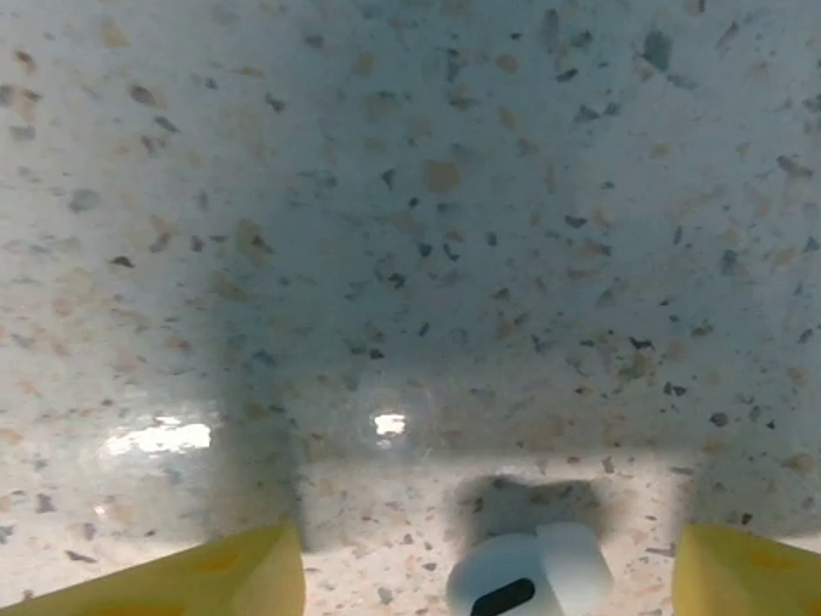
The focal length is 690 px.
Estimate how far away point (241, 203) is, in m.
0.080
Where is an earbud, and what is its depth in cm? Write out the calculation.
Position in the image: (518, 587)
Edges: (446, 594), (584, 615)
Span in pixels = √((584 − 446)² + (615 − 594)²) = 140 px
True span ≈ 1.8 cm
Depth = focal length × true span ÷ span in pixels = 690 × 1.8 ÷ 140 = 8.9 cm
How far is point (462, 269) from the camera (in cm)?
8.2
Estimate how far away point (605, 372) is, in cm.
8.7
